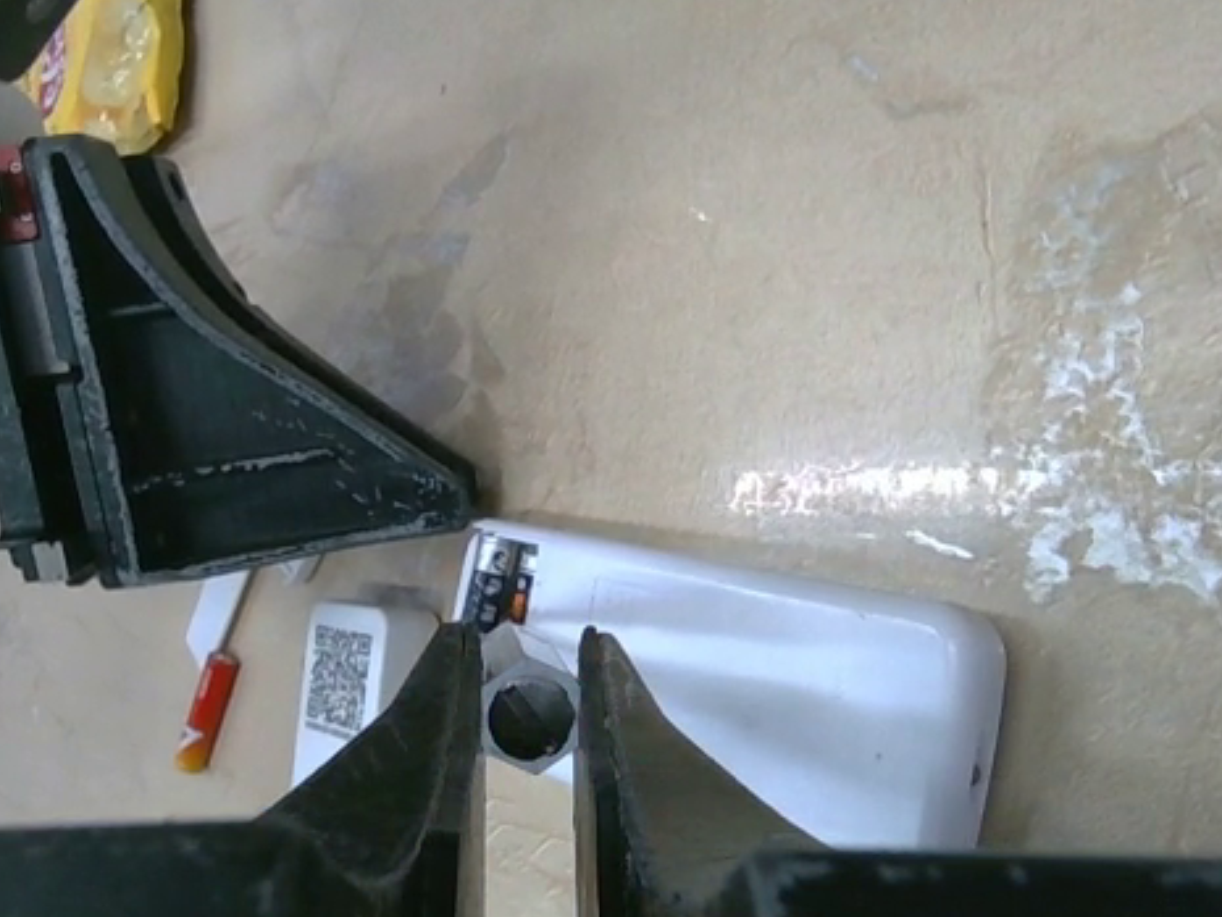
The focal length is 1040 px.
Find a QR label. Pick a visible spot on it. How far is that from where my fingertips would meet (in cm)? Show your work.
Where the fingertips would meet: pixel (536, 652), depth ≈ 14.9 cm
QR label: pixel (335, 702), depth ≈ 27.5 cm
Forward = object depth − fingertip depth = 27.5 − 14.9 = 12.6 cm
Right of the fingertips ≈ -5.5 cm
Down from the fingertips ≈ 2.8 cm
Straight-line distance = √(forward² + right² + down²) = √(12.6² + (-5.5)² + 2.8²) = 14.0 cm
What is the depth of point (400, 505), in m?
0.25
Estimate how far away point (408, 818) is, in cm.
8.3
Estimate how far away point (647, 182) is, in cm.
24.7
